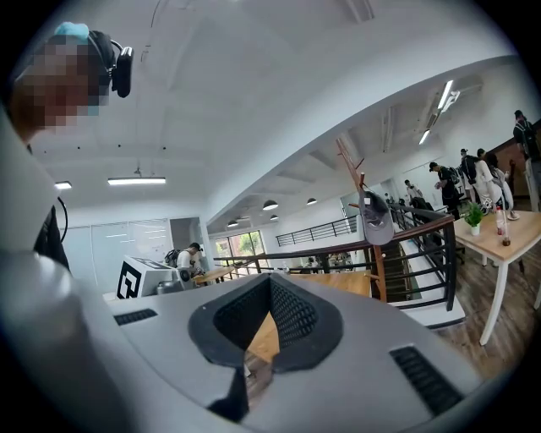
### Which is the more faraway one, pixel <270, 167> or pixel <220, 184>?
Pixel <220, 184>

### Which is the more faraway one, pixel <258, 288> or pixel <268, 97>?
Pixel <268, 97>

### Which is the more faraway one, pixel <236, 180> or pixel <175, 166>?
Pixel <175, 166>

### How far do you reckon pixel <258, 288> is from pixel <268, 97>?
2.59 meters

### Please report the distance between the lens and pixel <242, 150>.
2.29 meters

